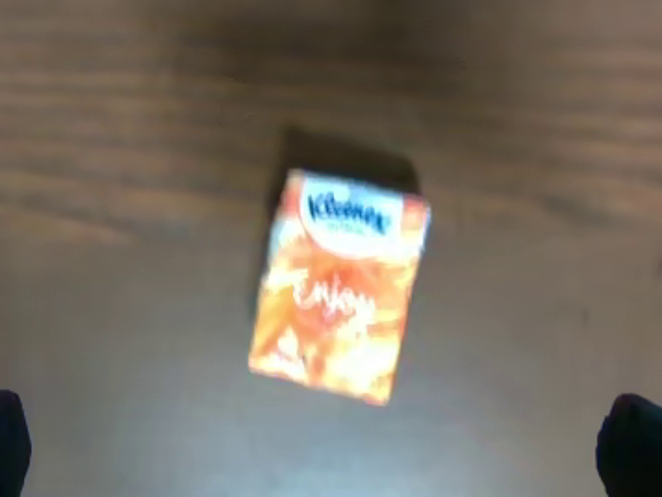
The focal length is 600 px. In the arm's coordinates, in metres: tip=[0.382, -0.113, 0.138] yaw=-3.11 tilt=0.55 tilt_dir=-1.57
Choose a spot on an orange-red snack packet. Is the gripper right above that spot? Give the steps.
Orange-red snack packet: pixel (351, 227)
Going straight down, the gripper lands at: (301, 344)
Error right in the picture ≈ 0.016 m
Error up in the picture ≈ 0.042 m
Picture right, in the arm's axes = (cos(yaw), sin(yaw)) = (cos(-3.11), sin(-3.11)) = (-1.000, -0.032)
Picture up, in the arm's axes = (-sin(yaw), cos(yaw)) = (0.032, -1.000)
Move = error right · picture right + error up · picture up = 0.016 · (-1.000, -0.032) + 0.042 · (0.032, -1.000) = (-0.015, -0.043) m
Target = tip + move = (0.382, -0.113) + (-0.015, -0.043) = (0.367, -0.156) m
Length of the move = √((-0.015)² + (-0.043)²) = 0.046 m
Lined up (within 0.02 m)? 0.046 ≥ 0.02, so no
